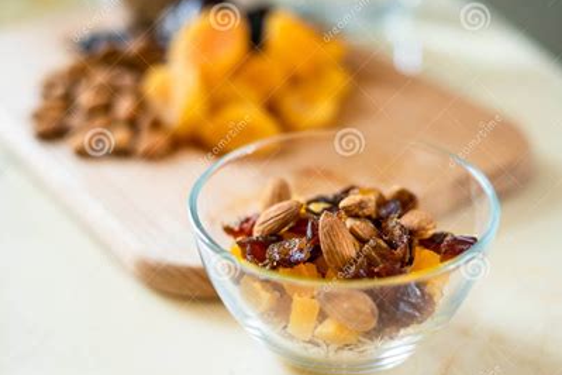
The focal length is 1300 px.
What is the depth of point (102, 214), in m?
0.59
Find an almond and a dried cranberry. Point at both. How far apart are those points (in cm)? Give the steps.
Almond: at (335, 241), depth ≈ 47.4 cm
Dried cranberry: at (288, 253), depth ≈ 47.8 cm
Difference across the image ≈ 1.8 cm
Depth difference = 47.8 - 47.4 = 0.4 cm
Total distance = √(difference across the image² + depth difference²) = √(1.8² + 0.4²) = 1.8 cm
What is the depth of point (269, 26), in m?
0.67
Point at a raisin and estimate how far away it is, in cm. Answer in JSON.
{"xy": [403, 306], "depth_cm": 46.5}
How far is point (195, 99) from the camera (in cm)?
63.2
